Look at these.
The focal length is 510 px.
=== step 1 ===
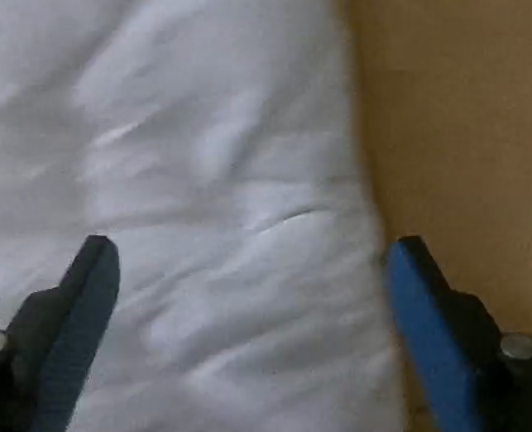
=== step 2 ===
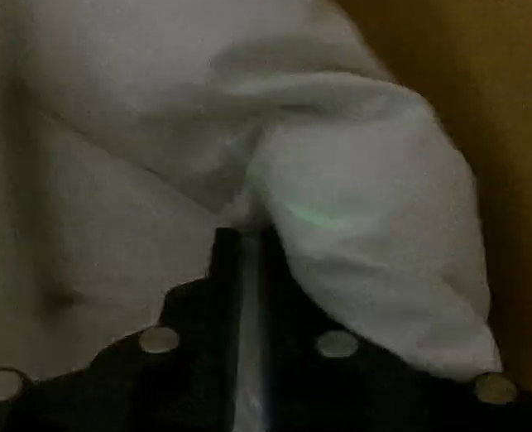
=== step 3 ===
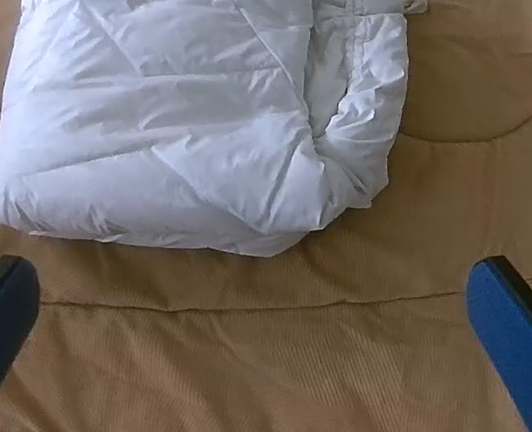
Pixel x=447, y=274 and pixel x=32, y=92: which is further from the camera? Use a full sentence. Between pixel x=447, y=274 and pixel x=32, y=92, the one lying at greater depth is pixel x=447, y=274.
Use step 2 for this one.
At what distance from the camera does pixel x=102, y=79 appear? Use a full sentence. In camera coordinates, pixel x=102, y=79 has a depth of 11.3 cm.
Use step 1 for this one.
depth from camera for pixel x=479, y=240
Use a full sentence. Pixel x=479, y=240 sits 20.0 cm from the camera.
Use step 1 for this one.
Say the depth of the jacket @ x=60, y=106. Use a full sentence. The camera sees the jacket @ x=60, y=106 at a depth of 17.6 cm.
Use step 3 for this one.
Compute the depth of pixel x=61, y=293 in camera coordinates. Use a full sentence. Pixel x=61, y=293 appears at a camera distance of 38.4 cm.
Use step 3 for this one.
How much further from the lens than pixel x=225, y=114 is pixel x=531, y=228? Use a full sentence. Relative to the camera, pixel x=531, y=228 is deeper than pixel x=225, y=114 by 8.0 cm.
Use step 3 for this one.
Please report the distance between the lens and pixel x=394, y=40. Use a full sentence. The distance between the lens and pixel x=394, y=40 is 36.7 cm.
